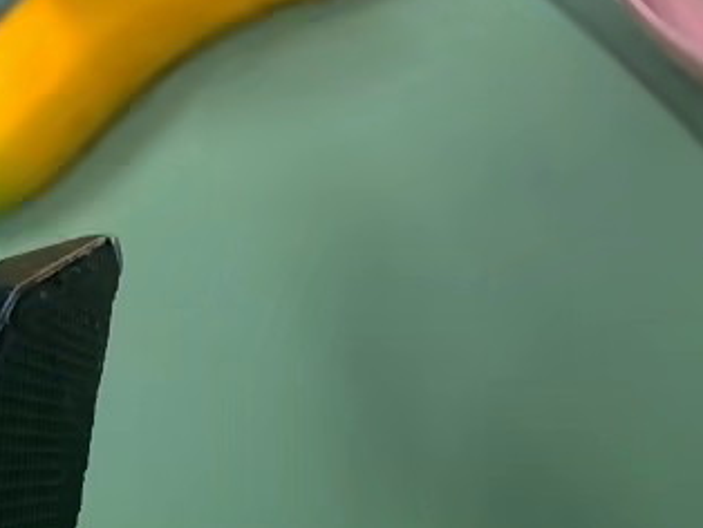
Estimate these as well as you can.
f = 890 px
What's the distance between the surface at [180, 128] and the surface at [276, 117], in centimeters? About 2.8 centimeters
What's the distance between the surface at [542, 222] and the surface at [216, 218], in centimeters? About 8.2 centimeters
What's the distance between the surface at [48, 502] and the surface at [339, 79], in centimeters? About 19.1 centimeters
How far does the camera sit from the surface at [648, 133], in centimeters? About 22.4 centimeters
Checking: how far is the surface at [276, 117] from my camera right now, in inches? About 9.7 inches
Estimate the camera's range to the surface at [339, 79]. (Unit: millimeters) About 253 millimeters
